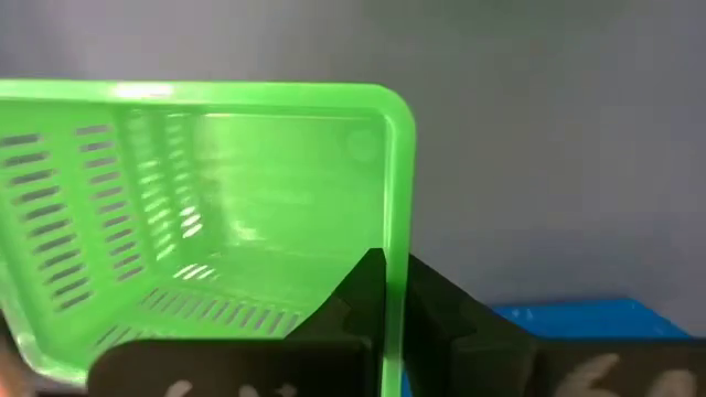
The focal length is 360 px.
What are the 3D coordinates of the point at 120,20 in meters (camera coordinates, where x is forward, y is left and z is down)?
(0.205, 0.136, -0.105)

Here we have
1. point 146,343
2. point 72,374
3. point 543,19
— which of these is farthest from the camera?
point 543,19

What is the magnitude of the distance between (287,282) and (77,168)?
113 millimetres

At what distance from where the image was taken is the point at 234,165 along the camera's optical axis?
0.20 m

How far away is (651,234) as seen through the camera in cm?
22.1

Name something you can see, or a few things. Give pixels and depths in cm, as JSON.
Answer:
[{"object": "green basket", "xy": [396, 222], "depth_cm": 8.3}]

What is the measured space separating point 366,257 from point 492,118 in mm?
147

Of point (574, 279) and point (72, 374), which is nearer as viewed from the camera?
point (72, 374)

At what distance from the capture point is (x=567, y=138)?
20.7cm

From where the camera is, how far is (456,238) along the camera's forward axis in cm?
23.2

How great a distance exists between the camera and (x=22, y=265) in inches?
5.65

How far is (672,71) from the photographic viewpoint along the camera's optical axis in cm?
19.2

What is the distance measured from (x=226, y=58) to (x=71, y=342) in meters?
0.16

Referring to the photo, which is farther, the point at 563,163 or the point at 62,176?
the point at 563,163

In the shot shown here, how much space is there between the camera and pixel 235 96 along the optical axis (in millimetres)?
86

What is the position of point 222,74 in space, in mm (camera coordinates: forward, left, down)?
(210, 79, -75)

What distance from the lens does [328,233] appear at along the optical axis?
19.7 cm

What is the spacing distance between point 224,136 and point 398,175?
0.14m
